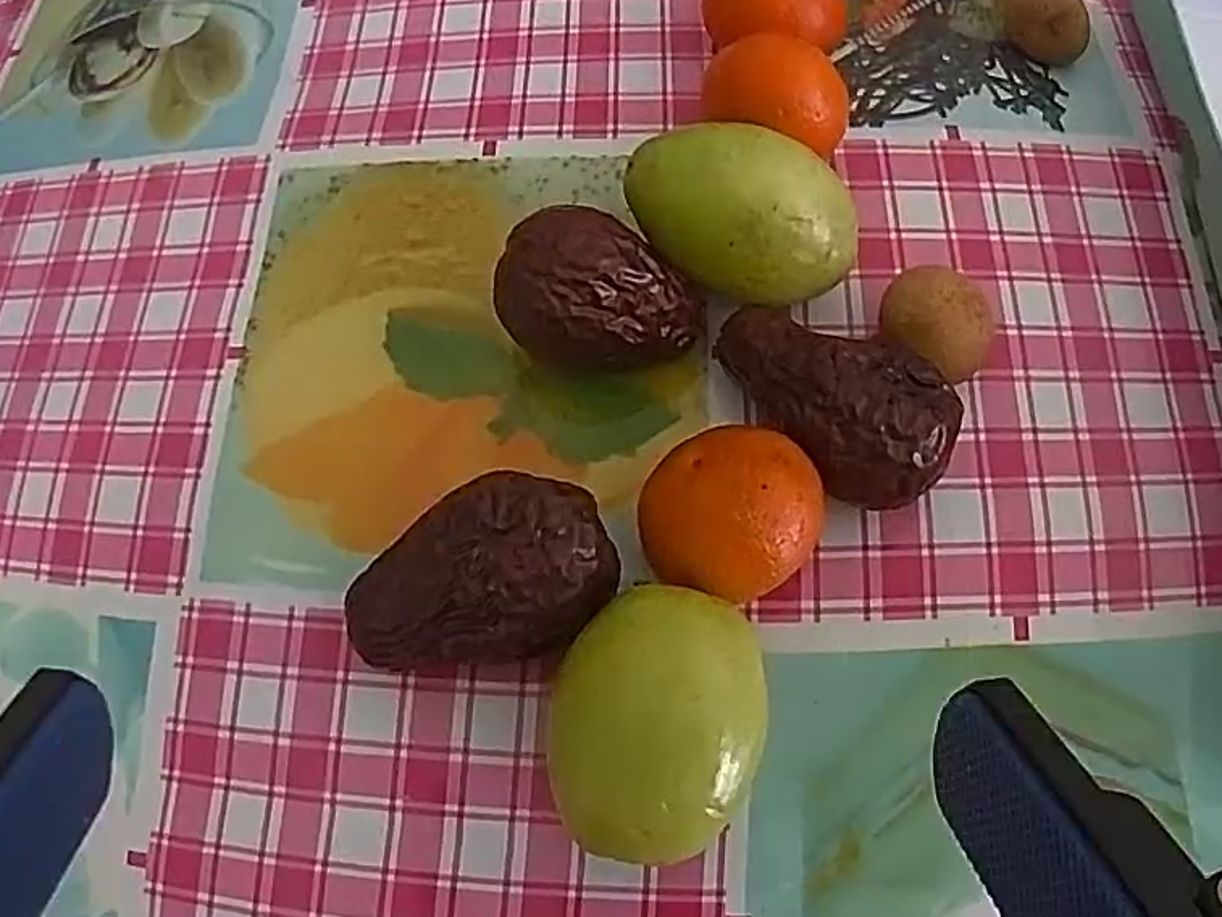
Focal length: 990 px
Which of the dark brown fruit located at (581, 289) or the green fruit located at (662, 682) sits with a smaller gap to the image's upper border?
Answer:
the dark brown fruit
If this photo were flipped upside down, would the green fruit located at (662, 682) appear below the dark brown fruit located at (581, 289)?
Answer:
no
